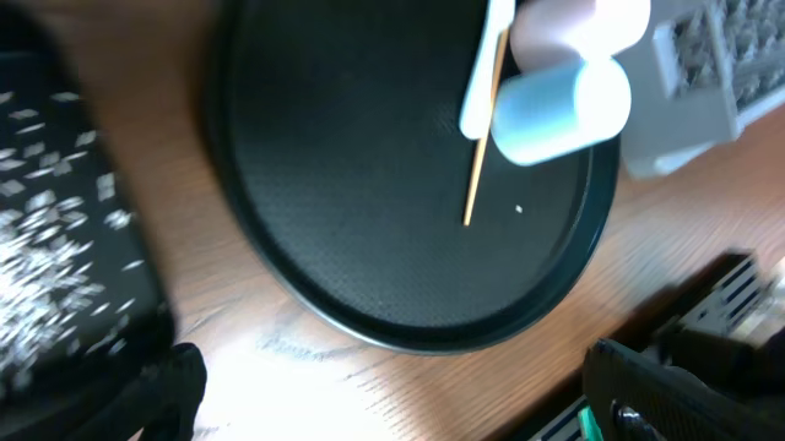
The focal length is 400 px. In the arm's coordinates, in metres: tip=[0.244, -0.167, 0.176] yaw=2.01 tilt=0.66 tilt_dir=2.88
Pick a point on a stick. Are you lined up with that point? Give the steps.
Stick: at (505, 34)
Where the gripper would land if it went straight down: (266, 279)
Offset right in the image: about 0.189 m
Offset up in the image: about 0.202 m
Image right, in the arm's axes = (cos(yaw), sin(yaw)) = (cos(2.01), sin(2.01)) = (-0.425, 0.905)
Image up, in the arm's axes = (-sin(yaw), cos(yaw)) = (-0.905, -0.425)
Move = offset right * image right + offset up * image up = 0.189 * (-0.425, 0.905) + 0.202 * (-0.905, -0.425) = (-0.263, 0.085) m
Target = tip + move = (0.244, -0.167) + (-0.263, 0.085) = (-0.019, -0.082) m
Length of the move = sqrt((-0.263)^2 + 0.085^2) = 0.276 m
Lined up (within 0.02 m)? 0.276 >= 0.02, so no
